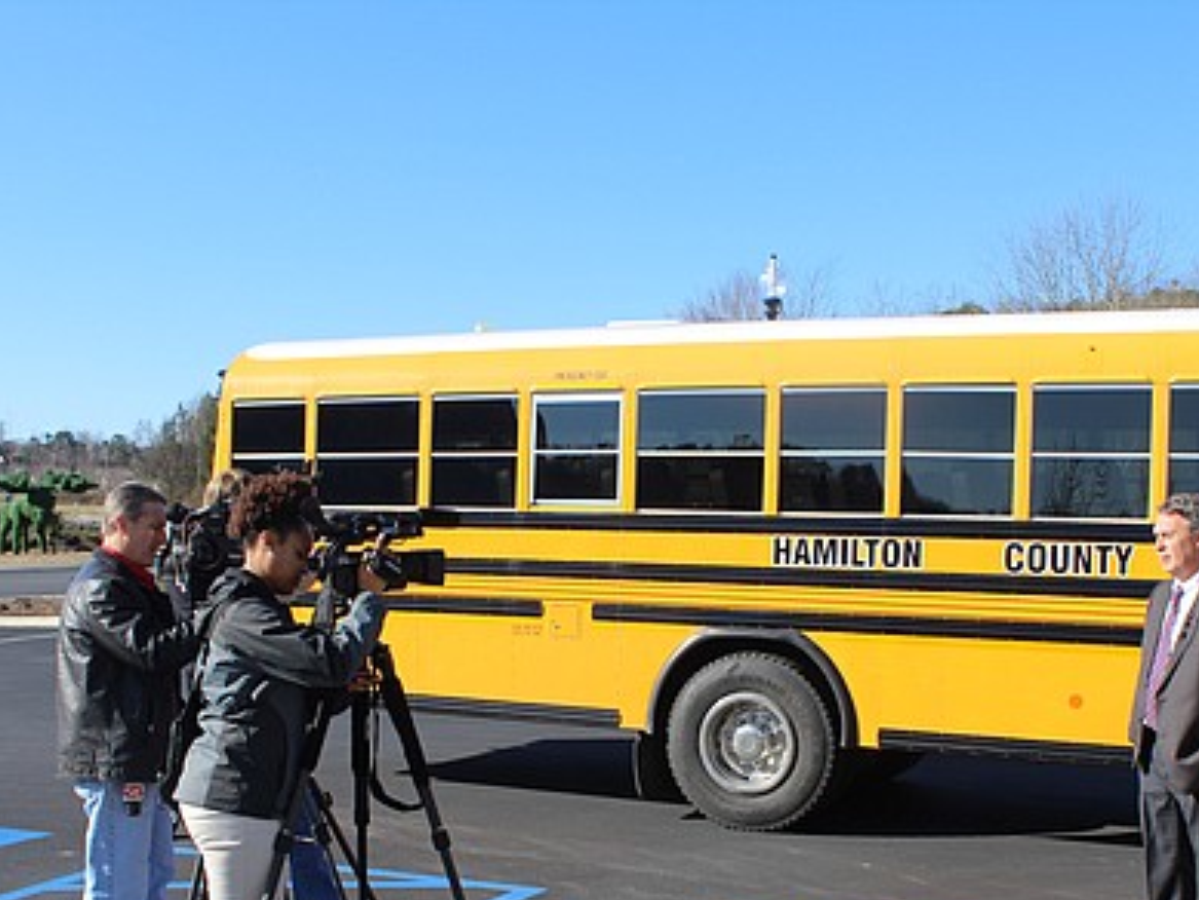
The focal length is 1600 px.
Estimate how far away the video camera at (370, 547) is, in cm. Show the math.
Endpoints: (311, 561), (446, 561)
Physical size ≈ 39.6 cm
Size in the image = 446 − 311 = 135 px
Depth = focal length × physical size / size in the image = 1600 × 39.6 / 135 = 469.3 cm
